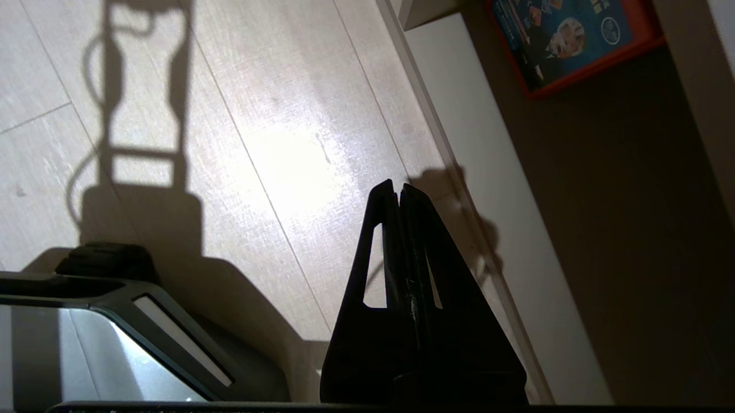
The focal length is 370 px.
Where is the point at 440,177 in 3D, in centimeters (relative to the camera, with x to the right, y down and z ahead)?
(10.1, -4.4, 55.1)

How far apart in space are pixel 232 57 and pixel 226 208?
8.51 inches

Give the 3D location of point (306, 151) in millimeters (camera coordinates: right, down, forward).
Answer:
(-95, -81, 543)

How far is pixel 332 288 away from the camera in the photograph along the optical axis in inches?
22.14

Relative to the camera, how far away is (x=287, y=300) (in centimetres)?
56.1

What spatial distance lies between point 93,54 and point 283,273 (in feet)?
1.348

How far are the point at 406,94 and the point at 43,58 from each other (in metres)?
0.512

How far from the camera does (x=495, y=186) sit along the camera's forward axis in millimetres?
477

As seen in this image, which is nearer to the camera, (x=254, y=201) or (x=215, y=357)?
(x=215, y=357)

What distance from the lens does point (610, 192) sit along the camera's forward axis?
481mm

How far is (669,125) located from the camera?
1.536 feet

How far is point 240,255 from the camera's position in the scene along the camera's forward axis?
0.553 metres

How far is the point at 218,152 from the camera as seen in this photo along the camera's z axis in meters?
0.538

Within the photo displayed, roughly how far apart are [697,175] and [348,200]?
1.514 ft

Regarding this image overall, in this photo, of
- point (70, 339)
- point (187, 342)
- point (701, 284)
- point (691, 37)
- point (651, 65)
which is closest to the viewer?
point (691, 37)

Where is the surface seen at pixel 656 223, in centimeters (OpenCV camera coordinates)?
(37.4, 2.2, 48.9)

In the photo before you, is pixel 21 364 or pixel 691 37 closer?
pixel 691 37

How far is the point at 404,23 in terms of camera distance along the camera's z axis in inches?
17.27

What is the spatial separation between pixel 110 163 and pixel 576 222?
65.3 centimetres

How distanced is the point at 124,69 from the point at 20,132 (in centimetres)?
17.4

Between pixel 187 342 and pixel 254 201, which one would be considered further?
pixel 254 201

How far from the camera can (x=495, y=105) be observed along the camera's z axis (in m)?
0.465

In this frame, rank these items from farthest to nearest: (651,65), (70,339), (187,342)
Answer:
(651,65) > (187,342) > (70,339)
